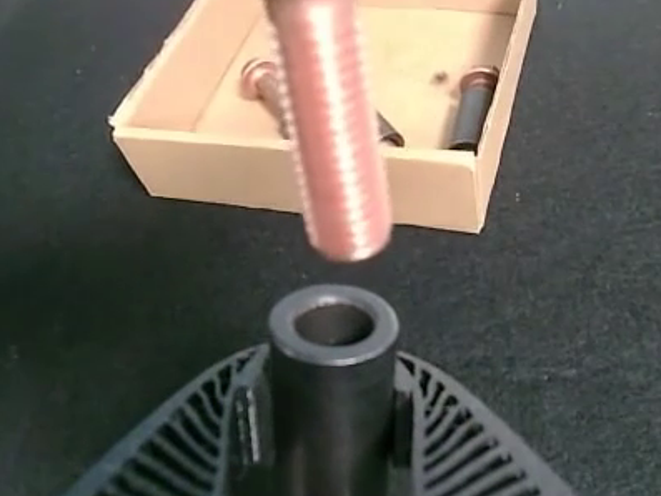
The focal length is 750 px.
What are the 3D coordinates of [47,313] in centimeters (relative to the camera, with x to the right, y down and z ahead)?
(-12.2, 2.8, 32.9)

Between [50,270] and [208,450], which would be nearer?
[208,450]

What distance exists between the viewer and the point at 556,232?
11.81 inches

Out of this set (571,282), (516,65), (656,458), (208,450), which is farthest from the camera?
(516,65)

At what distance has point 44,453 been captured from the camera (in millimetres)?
286

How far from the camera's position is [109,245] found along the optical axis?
34.9cm

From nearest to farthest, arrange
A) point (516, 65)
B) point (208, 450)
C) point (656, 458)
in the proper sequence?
point (208, 450) → point (656, 458) → point (516, 65)

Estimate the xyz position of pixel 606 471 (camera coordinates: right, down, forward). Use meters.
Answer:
(0.087, 0.070, 0.237)

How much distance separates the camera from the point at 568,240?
11.65 inches

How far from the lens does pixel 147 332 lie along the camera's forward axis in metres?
0.313

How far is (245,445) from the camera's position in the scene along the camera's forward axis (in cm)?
11.5

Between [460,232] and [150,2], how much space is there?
262 mm

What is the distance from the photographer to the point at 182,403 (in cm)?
11.2

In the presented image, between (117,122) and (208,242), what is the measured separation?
64mm

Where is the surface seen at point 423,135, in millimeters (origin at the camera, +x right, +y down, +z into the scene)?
(42, -51, 340)

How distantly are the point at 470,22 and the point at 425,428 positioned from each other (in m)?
0.314

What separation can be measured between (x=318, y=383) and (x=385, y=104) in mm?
265

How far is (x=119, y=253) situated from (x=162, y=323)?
0.049 m

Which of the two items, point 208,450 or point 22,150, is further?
point 22,150

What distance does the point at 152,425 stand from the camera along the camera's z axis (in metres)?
0.106

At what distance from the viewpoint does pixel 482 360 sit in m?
0.271

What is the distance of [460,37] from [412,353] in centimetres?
17.7

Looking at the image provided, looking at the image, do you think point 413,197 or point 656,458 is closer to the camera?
point 656,458
